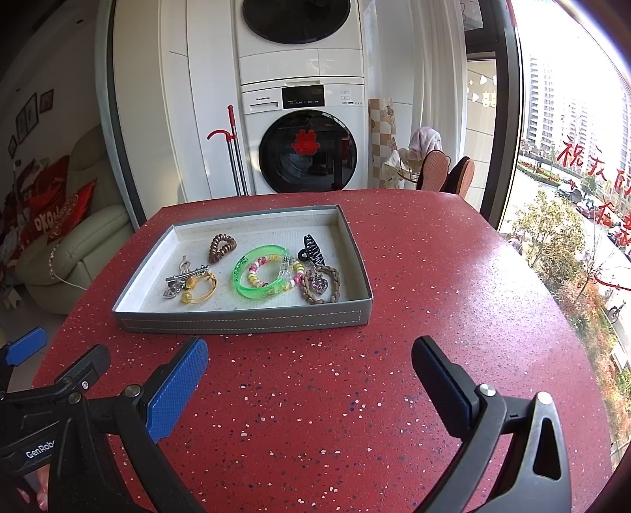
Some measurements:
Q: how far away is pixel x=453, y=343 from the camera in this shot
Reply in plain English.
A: 202 millimetres, roughly.
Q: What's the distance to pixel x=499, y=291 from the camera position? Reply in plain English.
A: Estimated at 245 millimetres.
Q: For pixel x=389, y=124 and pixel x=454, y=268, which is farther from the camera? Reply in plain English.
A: My answer is pixel x=389, y=124.
